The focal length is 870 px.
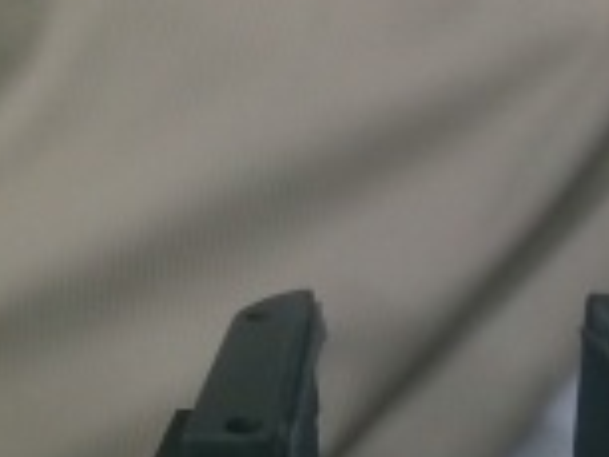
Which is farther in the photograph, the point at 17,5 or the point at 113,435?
the point at 17,5

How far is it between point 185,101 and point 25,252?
0.041m

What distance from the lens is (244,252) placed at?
15.4 cm

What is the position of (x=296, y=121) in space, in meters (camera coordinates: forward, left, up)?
(0.159, 0.001, 0.019)

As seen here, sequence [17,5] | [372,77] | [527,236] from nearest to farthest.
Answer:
[527,236], [372,77], [17,5]

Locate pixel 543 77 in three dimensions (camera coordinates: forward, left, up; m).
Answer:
(0.149, -0.041, 0.026)

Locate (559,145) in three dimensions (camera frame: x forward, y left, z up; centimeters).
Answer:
(14.0, -4.1, 1.4)

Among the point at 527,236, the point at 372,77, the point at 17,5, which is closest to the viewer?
the point at 527,236

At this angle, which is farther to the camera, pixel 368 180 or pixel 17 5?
pixel 17 5

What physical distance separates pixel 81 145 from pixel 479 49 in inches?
3.01

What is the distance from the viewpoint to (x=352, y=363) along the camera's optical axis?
0.132 meters

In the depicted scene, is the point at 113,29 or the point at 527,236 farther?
the point at 113,29

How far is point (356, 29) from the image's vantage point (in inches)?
6.58

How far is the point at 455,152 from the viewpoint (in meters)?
0.148

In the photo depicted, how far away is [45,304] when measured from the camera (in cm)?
15.4

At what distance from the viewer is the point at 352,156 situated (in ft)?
0.506

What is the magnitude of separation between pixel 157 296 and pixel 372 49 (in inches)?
2.37

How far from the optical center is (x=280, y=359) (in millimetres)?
87

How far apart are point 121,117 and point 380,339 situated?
0.234 ft

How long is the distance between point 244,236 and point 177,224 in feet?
0.040

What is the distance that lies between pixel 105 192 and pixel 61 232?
11 mm

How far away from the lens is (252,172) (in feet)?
0.515

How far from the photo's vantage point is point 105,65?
176 millimetres
